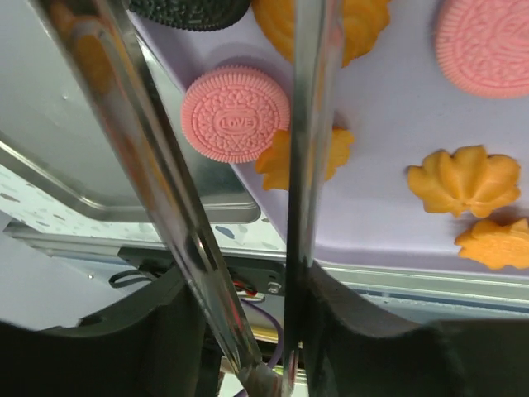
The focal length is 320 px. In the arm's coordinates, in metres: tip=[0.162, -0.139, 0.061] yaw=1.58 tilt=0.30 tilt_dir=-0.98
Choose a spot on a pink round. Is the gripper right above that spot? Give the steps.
Pink round: pixel (235, 107)
Where the gripper would land: (277, 171)
Offset right in the image: about -0.015 m
Offset up in the image: about 0.053 m
Image right, in the arm's axes = (cos(yaw), sin(yaw)) = (cos(1.58), sin(1.58)) = (-0.009, 1.000)
Image up, in the arm's axes = (-sin(yaw), cos(yaw)) = (-1.000, -0.009)
Move = offset right * image right + offset up * image up = -0.015 * (-0.009, 1.000) + 0.053 * (-1.000, -0.009) = (-0.053, -0.015) m
New position = tip + move = (0.162, -0.139) + (-0.053, -0.015) = (0.109, -0.154) m
Distance to move = sqrt((-0.053)^2 + (-0.015)^2) = 0.055 m
Lined up (within 0.02 m)? 0.055 >= 0.02, so no
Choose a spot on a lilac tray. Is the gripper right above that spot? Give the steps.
Lilac tray: pixel (405, 113)
Where the gripper would land: (277, 171)
Offset right in the image: about 0.048 m
Offset up in the image: about 0.054 m
Image right, in the arm's axes = (cos(yaw), sin(yaw)) = (cos(1.58), sin(1.58)) = (-0.009, 1.000)
Image up, in the arm's axes = (-sin(yaw), cos(yaw)) = (-1.000, -0.009)
Move = offset right * image right + offset up * image up = 0.048 * (-0.009, 1.000) + 0.054 * (-1.000, -0.009) = (-0.054, 0.048) m
New position = tip + move = (0.162, -0.139) + (-0.054, 0.048) = (0.108, -0.091) m
Distance to move = sqrt((-0.054)^2 + 0.048^2) = 0.072 m
Lined up (within 0.02 m)? 0.072 >= 0.02, so no
